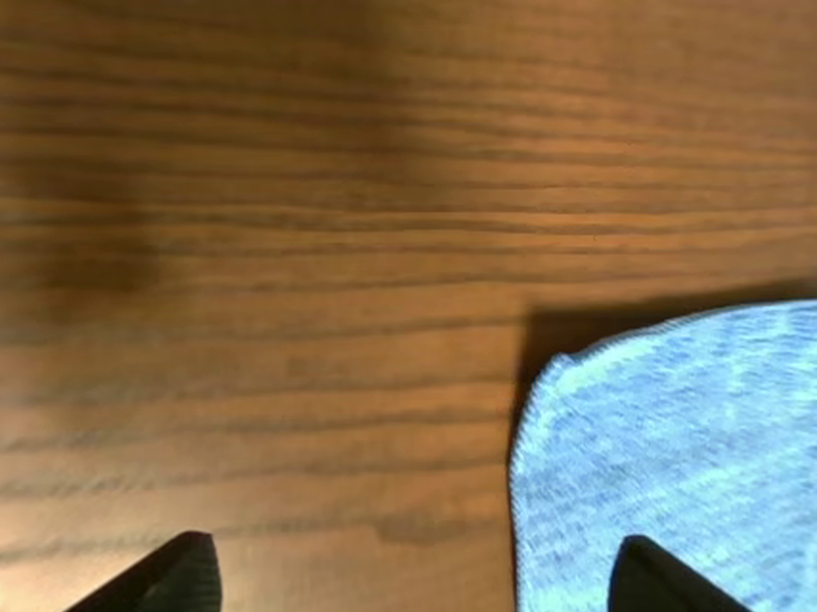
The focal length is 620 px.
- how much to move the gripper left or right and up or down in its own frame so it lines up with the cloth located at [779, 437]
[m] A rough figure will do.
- Right 0.15 m; down 0.07 m
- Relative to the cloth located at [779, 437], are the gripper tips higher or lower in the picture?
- Lower
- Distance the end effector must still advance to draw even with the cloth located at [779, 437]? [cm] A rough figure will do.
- 14 cm
